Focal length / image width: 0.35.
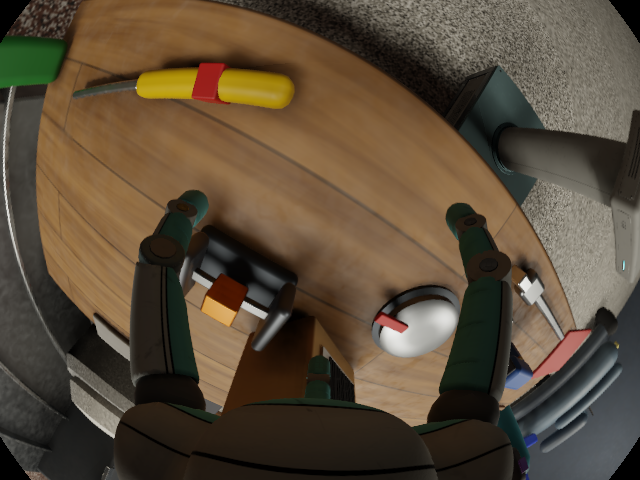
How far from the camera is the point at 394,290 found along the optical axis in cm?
29.6

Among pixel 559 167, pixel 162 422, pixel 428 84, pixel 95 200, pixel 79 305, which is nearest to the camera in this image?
pixel 162 422

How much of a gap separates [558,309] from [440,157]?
21.47 inches

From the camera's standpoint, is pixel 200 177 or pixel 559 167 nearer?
pixel 200 177

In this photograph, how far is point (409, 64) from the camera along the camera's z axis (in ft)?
2.457

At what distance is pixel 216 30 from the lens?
16.4 cm

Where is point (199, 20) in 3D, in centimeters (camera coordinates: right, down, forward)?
(-14.8, -27.0, 15.4)

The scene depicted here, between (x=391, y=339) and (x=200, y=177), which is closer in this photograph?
(x=200, y=177)

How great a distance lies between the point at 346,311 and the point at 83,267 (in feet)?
1.988

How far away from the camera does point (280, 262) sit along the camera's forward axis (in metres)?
0.285

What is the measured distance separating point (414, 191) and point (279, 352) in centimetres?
26.2

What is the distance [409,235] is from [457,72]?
3.534ft

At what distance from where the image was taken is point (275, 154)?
0.230 meters

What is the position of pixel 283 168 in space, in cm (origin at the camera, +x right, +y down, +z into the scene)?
(-4.0, -7.8, 23.6)

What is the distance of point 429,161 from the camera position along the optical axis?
0.733ft

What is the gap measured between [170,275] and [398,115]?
242 millimetres

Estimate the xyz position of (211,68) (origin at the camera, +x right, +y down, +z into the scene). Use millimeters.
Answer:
(-104, -164, 155)

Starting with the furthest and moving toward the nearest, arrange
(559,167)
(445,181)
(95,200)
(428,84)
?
(428,84)
(559,167)
(95,200)
(445,181)

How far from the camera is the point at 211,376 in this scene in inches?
16.88

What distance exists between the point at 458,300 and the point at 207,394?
2.177 feet

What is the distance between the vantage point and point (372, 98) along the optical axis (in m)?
0.200

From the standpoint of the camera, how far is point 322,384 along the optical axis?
16.5 cm
